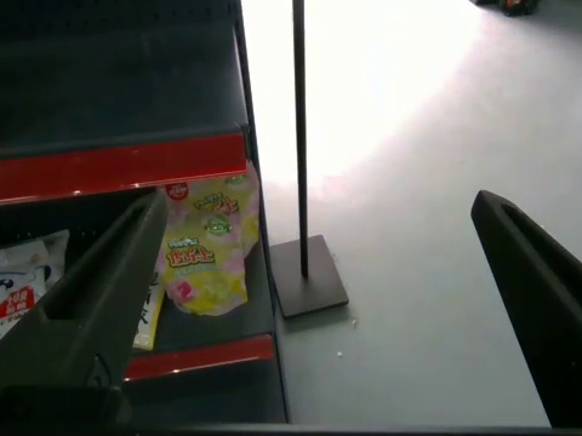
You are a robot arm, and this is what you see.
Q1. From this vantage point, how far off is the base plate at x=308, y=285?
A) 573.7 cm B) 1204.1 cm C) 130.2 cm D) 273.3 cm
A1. C

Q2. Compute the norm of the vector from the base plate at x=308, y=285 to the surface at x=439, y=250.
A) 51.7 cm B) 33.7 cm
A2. A

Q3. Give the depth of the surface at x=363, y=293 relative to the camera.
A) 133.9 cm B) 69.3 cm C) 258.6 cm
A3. A

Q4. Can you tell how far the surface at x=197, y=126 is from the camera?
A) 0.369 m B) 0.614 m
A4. A

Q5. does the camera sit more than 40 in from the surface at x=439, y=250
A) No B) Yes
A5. B

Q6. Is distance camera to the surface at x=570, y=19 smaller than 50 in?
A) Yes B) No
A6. B

